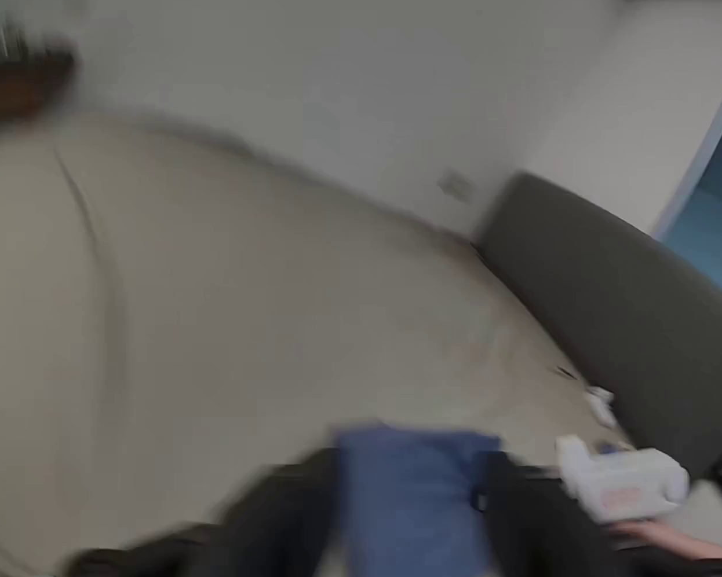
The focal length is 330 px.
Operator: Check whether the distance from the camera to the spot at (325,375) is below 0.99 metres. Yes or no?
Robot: yes
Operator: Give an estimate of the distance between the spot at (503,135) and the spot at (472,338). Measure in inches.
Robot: 46.8 inches
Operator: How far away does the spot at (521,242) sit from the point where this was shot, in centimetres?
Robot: 124.2 centimetres
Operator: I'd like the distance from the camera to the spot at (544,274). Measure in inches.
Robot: 42.8 inches
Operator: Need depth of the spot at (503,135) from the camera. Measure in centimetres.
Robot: 140.1 centimetres
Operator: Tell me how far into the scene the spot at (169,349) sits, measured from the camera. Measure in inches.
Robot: 12.4 inches
